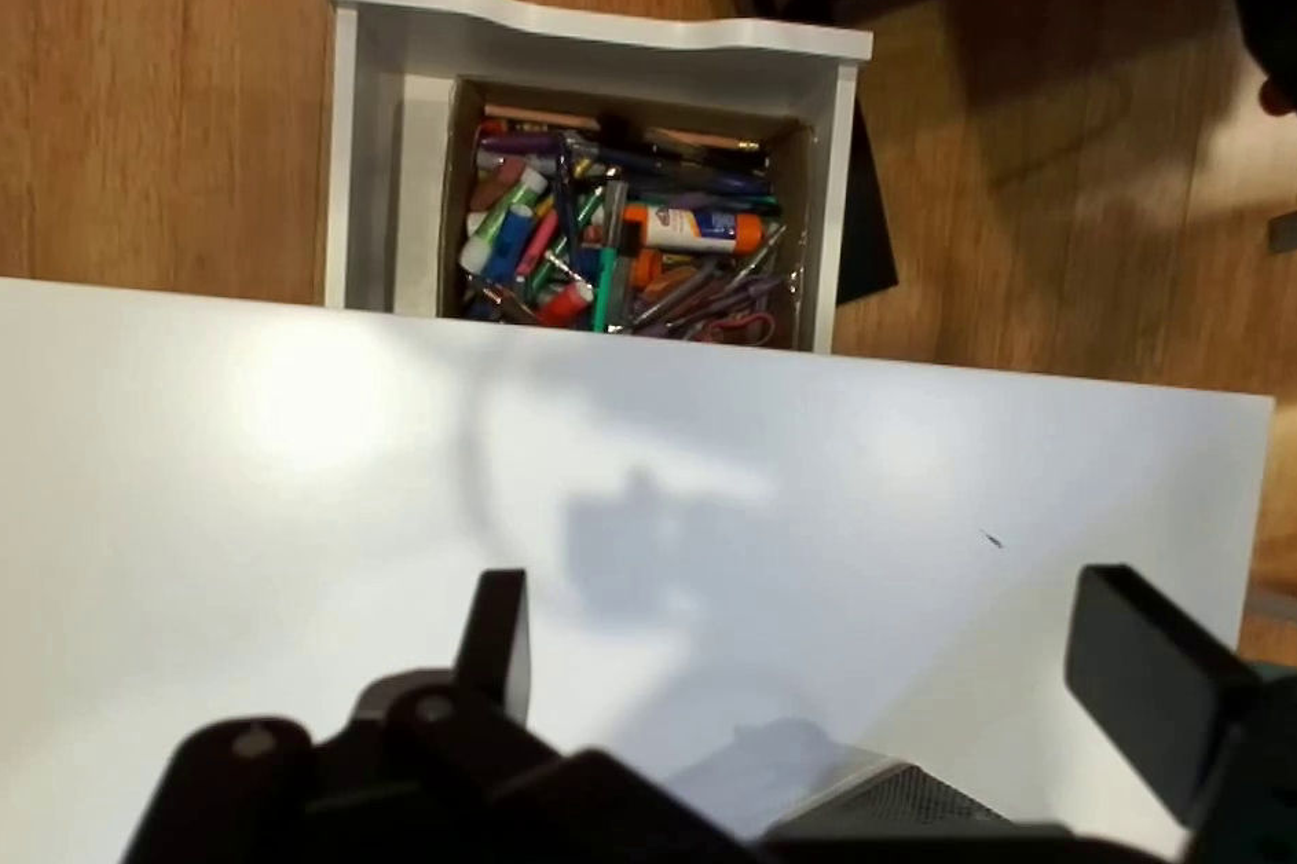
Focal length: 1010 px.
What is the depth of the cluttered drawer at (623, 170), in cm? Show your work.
Physical size ≈ 31.9 cm
Endpoints: (332, 143), (844, 191)
Apparent size = √((844 - 332)² + (191 - 143)²) = 514 px
Depth = focal length · physical size / apparent size = 1010 · 31.9 / 514 = 62.7 cm
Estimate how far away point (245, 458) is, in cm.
35.5
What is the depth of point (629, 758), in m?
0.377
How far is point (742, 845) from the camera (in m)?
0.086
